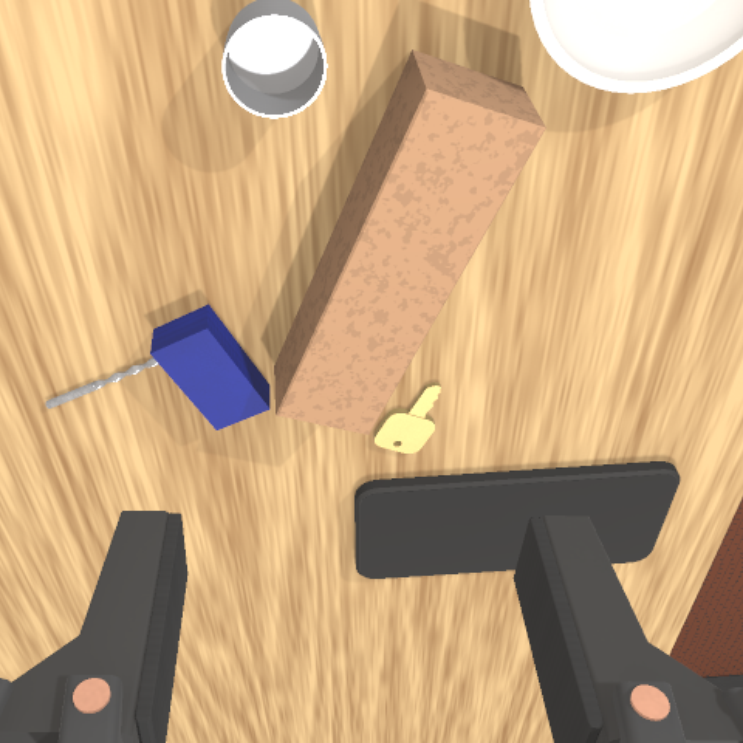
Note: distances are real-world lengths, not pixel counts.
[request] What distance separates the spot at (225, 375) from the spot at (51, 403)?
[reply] 8.2cm
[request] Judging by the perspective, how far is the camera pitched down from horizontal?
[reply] 47 deg
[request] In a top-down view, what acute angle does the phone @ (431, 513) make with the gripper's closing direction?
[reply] 4 deg
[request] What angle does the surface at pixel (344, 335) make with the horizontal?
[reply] 0 deg
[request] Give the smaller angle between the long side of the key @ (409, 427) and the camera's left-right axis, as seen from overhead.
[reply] 64 deg
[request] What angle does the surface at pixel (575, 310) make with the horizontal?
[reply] 0 deg
